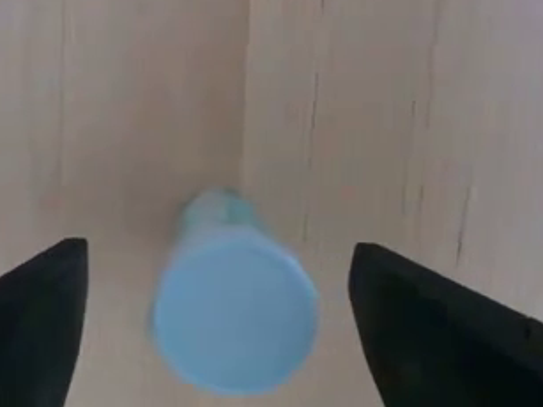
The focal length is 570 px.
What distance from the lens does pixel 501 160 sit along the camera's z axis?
0.158 meters

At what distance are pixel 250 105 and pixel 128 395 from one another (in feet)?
0.279

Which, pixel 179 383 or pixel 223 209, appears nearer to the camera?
pixel 223 209

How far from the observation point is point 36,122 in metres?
0.138

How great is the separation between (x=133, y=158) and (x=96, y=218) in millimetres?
19

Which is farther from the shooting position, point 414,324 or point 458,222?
point 458,222

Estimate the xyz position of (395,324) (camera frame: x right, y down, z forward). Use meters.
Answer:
(0.018, 0.018, 0.093)

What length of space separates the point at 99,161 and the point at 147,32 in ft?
0.115

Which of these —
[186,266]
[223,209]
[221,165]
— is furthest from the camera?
[221,165]

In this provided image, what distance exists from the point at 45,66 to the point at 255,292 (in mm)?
87

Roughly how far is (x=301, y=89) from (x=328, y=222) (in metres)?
0.035

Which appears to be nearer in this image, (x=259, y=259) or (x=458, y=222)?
(x=259, y=259)

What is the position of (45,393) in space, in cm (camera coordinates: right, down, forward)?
(-3.2, 2.7, 7.7)

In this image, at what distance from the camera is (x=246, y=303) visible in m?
0.087

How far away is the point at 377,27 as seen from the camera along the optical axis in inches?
5.80

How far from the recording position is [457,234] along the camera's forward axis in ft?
0.525

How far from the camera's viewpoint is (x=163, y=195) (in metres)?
0.147

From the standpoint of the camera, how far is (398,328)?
0.301ft

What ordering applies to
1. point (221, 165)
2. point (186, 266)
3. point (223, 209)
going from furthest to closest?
1. point (221, 165)
2. point (223, 209)
3. point (186, 266)

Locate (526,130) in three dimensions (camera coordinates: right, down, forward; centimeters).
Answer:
(6.4, -1.9, 15.8)

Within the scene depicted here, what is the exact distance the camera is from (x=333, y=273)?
157 mm

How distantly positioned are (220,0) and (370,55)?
40mm

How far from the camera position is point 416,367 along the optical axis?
0.289 feet
